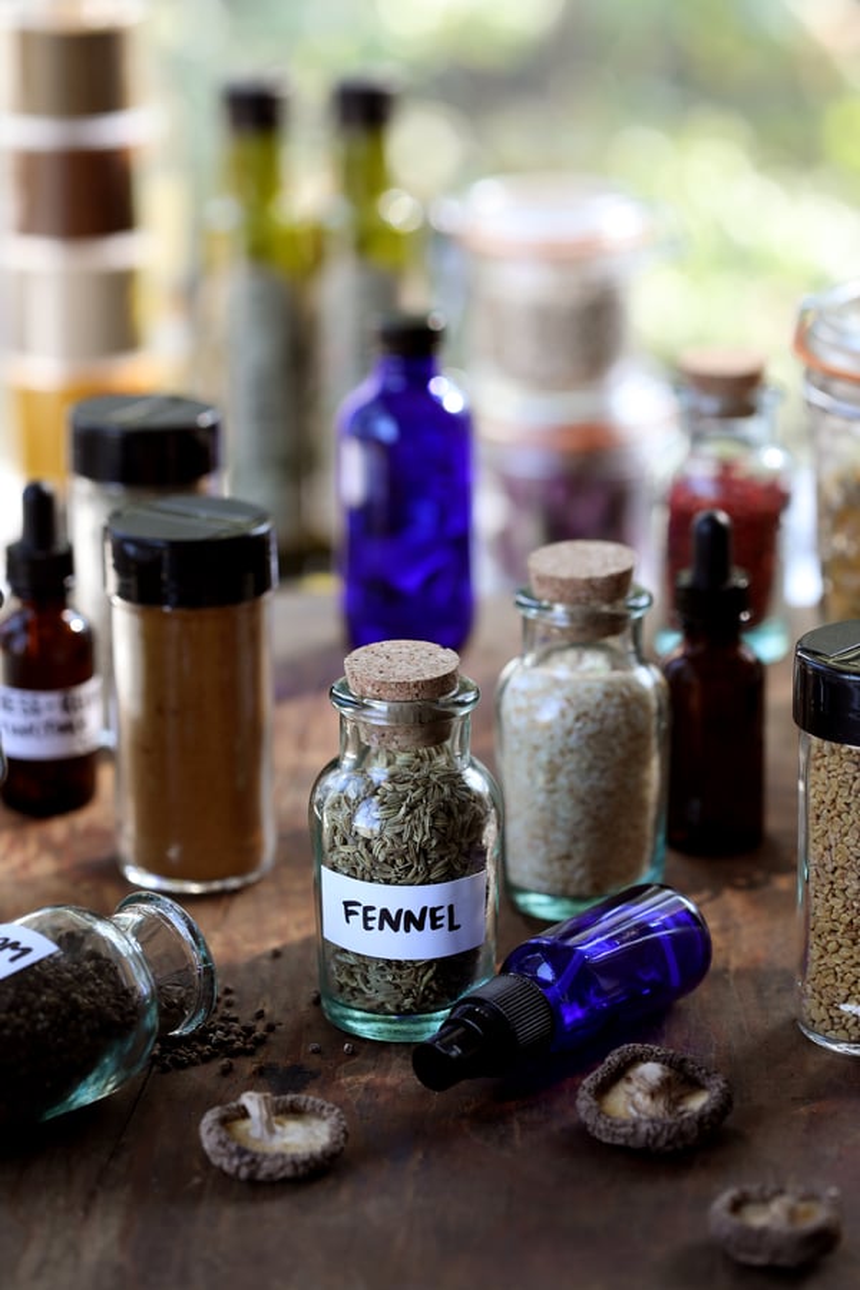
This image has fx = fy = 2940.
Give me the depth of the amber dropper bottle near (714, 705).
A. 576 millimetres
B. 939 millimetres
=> B.
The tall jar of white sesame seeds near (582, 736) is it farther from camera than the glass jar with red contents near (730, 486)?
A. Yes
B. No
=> B.
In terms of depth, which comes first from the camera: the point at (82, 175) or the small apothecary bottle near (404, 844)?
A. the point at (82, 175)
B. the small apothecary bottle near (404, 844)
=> B.
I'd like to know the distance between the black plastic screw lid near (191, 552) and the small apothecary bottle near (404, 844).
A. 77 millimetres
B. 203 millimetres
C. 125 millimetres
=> C.
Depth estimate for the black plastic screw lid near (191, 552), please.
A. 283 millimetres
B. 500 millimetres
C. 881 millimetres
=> C.
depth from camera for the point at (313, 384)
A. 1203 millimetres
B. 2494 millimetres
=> A.
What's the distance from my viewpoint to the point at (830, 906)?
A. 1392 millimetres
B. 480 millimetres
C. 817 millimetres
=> C.
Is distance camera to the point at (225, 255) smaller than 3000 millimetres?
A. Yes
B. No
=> A.
